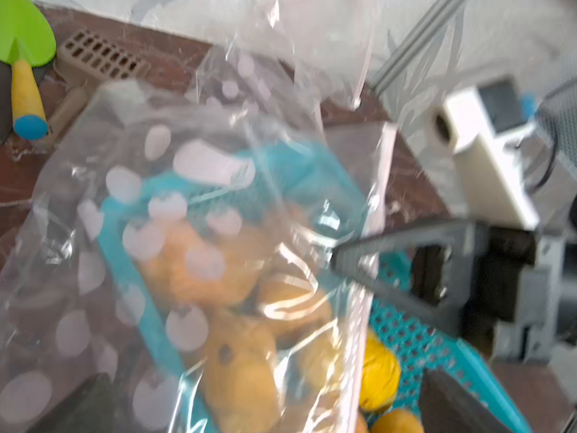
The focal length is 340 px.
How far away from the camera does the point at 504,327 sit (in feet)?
0.596

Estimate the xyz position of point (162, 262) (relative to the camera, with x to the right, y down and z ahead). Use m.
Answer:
(-0.078, 0.026, 0.208)

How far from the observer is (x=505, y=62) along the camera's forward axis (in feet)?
2.281

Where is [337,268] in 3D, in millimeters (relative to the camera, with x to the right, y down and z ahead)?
(29, 29, 211)

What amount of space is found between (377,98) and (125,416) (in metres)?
0.797

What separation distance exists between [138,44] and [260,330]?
43.8 cm

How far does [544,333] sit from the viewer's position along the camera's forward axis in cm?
18.1

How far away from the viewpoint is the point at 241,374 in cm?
19.1

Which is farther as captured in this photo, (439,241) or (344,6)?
(344,6)

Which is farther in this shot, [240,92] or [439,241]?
[240,92]

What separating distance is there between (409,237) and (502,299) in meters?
0.054

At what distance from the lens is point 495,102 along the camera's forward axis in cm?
20.2

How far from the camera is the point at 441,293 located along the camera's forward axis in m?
0.208

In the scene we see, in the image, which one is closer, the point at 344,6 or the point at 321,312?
the point at 321,312

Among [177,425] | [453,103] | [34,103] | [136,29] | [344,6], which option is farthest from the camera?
[344,6]

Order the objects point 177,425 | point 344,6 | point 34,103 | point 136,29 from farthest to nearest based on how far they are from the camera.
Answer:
point 344,6 > point 136,29 > point 34,103 > point 177,425

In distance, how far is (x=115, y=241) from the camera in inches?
8.25

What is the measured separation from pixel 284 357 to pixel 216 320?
0.145 ft

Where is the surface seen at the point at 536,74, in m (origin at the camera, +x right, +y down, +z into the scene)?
(0.466, -0.252, 0.661)

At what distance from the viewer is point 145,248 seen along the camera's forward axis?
0.209 metres

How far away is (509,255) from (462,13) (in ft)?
2.424

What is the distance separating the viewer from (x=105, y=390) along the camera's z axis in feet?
0.288

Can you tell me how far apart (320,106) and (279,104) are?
0.150 metres
